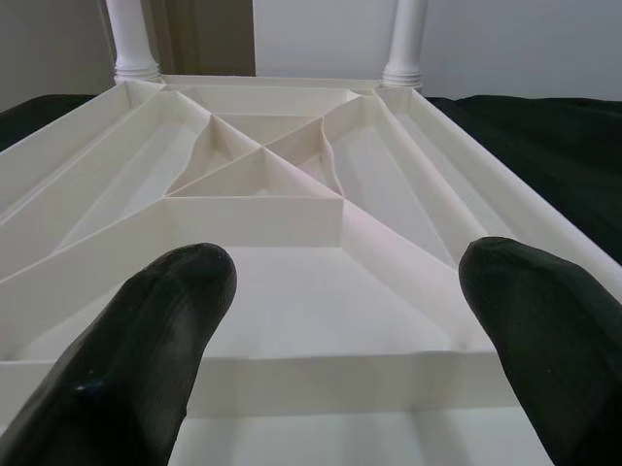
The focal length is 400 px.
Operator: Compute the depth of pixel 282,357 in camera coordinates. Measure in centimetres. Number only.
Robot: 13.2
Operator: What's the range from the camera to pixel 219,162? Measure in centimetres. Number only.
Robot: 33.1
Operator: Distance between pixel 219,162 and pixel 492,282 please
Measure in centimetres. Number only.
Robot: 28.0
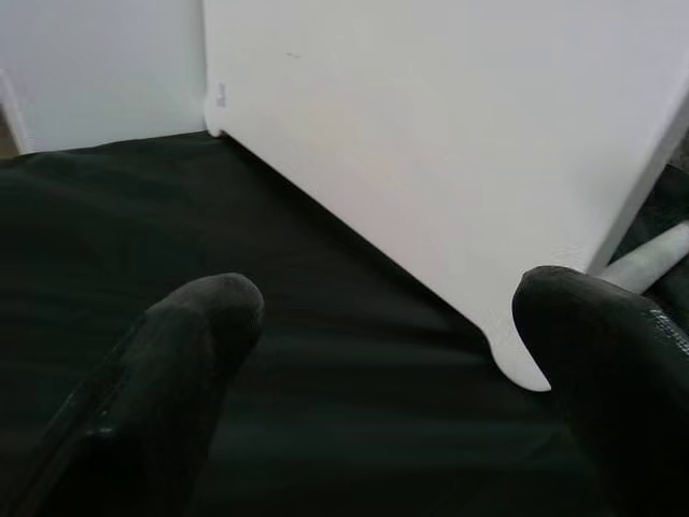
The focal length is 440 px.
Operator: Compute the depth of pixel 582,306 in camera coordinates. Measure in centimetres. Number only.
Robot: 7.7
Operator: What's the range from the camera to pixel 165,304? Measure in centimetres. Number only.
Robot: 7.7
Operator: Distance between pixel 401,349 and pixel 305,177 please
Measure in centimetres. Number only.
Robot: 19.3
